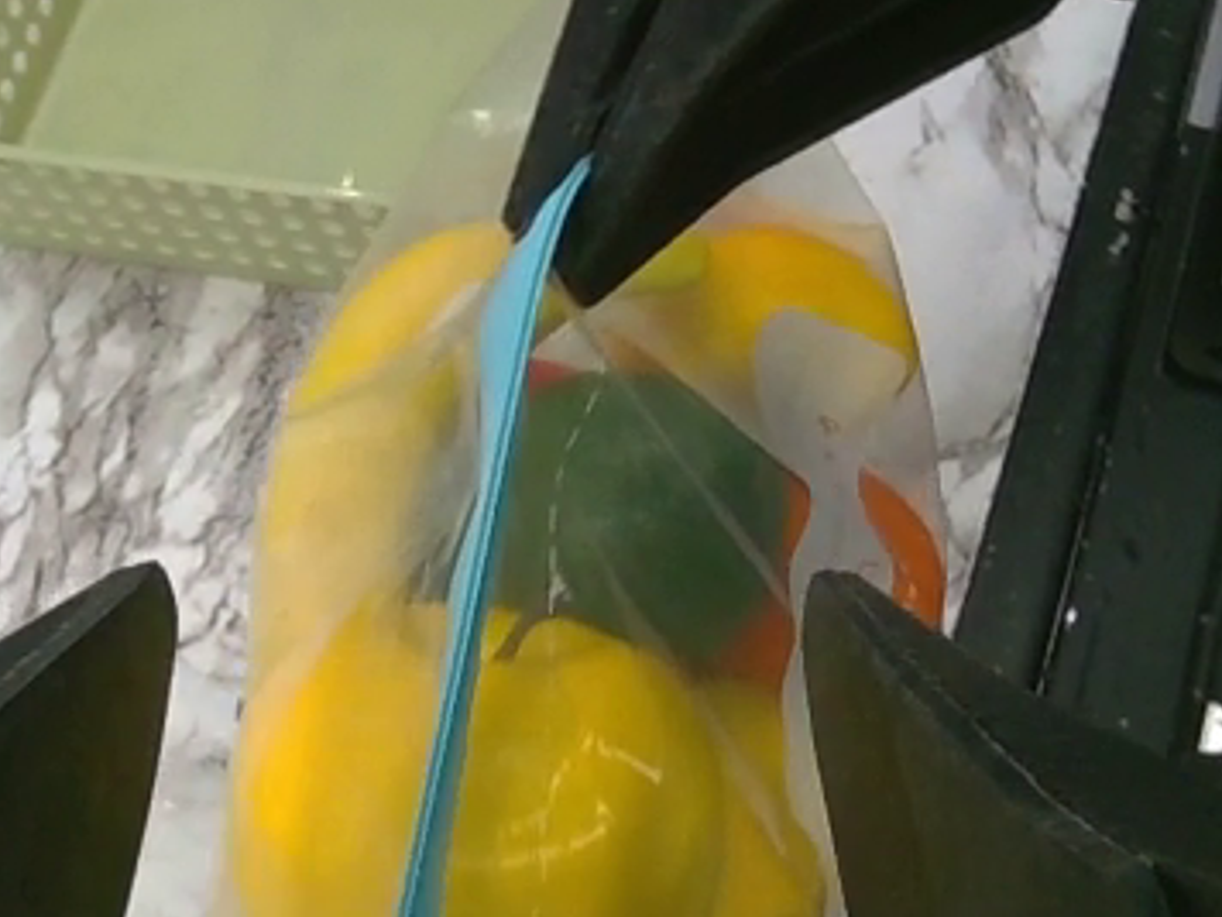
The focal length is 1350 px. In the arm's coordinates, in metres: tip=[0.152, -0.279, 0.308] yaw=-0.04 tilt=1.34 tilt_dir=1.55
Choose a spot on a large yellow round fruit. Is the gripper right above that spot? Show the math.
Large yellow round fruit: at (592, 795)
Spot straight below the gripper: (531, 716)
Gap right in the picture ≈ 0.008 m
Gap up in the picture ≈ -0.011 m
Picture right, in the arm's axes = (cos(yaw), sin(yaw)) = (cos(-0.04), sin(-0.04)) = (0.999, -0.040)
Picture up, in the arm's axes = (-sin(yaw), cos(yaw)) = (0.040, 0.999)
Move = gap right · picture right + gap up · picture up = 0.008 · (0.999, -0.040) + (-0.011) · (0.040, 0.999) = (0.008, -0.011) m
Target = tip + move = (0.152, -0.279) + (0.008, -0.011) = (0.160, -0.290) m
Distance to move = √(0.008² + (-0.011)²) = 0.014 m
Lined up (within 0.02 m)? 0.014 < 0.02, so yes
